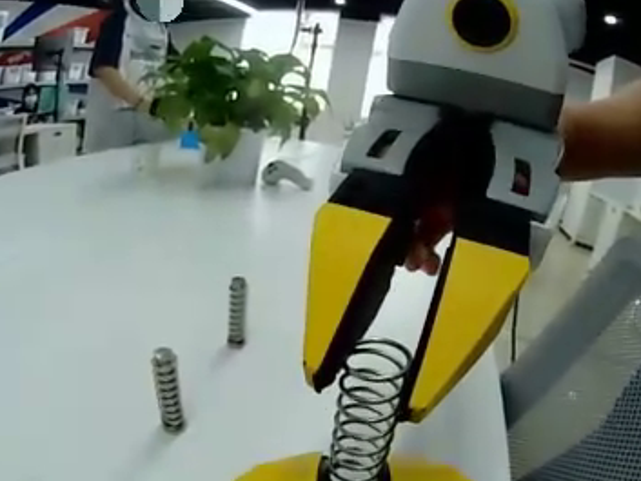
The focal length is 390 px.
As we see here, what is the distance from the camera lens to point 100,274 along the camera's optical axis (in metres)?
0.377

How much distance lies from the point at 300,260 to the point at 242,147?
1.368 ft

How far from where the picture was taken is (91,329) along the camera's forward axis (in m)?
0.285

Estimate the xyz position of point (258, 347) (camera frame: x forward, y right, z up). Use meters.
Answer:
(0.300, -0.051, -0.086)

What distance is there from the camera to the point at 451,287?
0.083m

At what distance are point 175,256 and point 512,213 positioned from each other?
0.417 m

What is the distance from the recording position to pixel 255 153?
83.1 cm

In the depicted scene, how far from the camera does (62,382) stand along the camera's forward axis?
0.719 feet

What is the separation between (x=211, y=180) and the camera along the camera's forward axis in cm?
81.8

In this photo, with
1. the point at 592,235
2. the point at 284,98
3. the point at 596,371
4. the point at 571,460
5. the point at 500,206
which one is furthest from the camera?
the point at 592,235

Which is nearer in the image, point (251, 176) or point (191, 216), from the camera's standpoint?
point (191, 216)

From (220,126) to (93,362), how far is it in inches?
23.71

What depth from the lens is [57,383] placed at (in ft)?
0.707

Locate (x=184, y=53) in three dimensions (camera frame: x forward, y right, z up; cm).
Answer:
(76.4, -31.7, 42.8)

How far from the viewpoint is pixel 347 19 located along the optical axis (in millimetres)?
4911

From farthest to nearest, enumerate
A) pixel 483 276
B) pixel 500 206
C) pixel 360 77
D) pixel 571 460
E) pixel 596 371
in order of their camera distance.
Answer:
1. pixel 360 77
2. pixel 596 371
3. pixel 571 460
4. pixel 500 206
5. pixel 483 276

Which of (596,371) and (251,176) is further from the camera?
(251,176)

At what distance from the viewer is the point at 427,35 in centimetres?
13.5

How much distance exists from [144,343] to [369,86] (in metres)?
5.394

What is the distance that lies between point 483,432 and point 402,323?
5.94 inches

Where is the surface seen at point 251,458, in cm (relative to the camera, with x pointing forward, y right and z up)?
(19.4, -4.3, -12.4)

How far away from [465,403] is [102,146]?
4.933ft

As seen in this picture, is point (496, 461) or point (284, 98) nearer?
point (496, 461)
